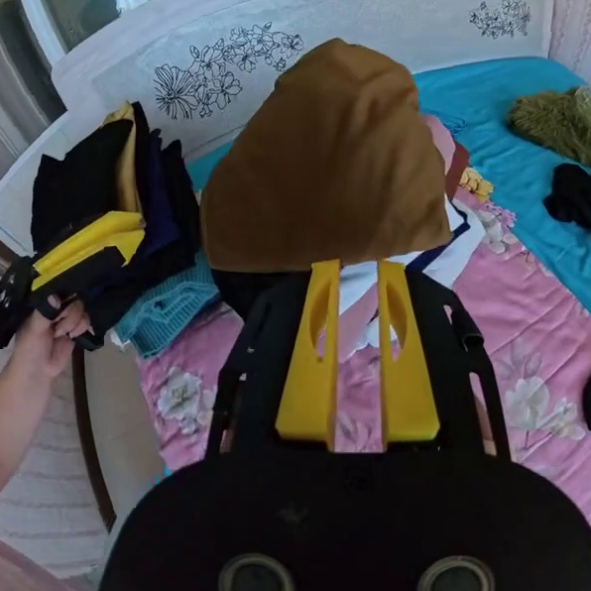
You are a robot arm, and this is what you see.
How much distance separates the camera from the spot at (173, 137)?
around 660 mm
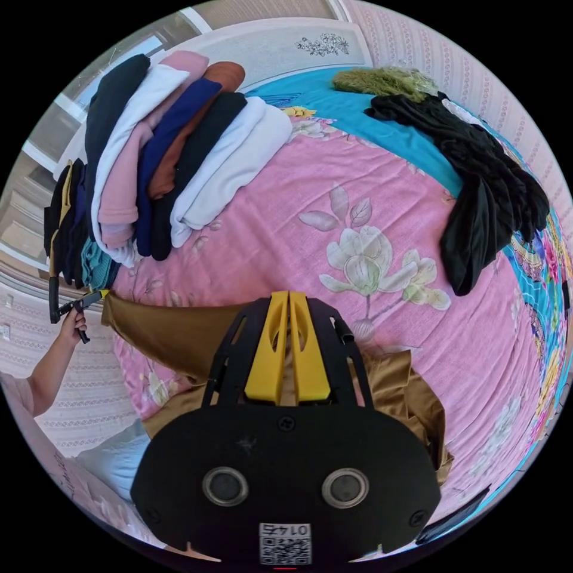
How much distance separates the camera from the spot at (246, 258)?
around 218 mm
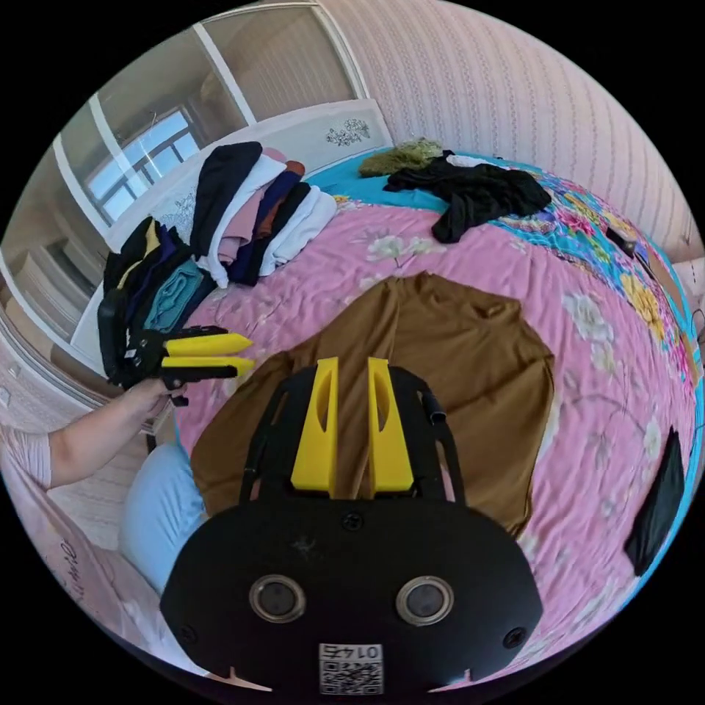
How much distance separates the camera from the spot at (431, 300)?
around 304 mm
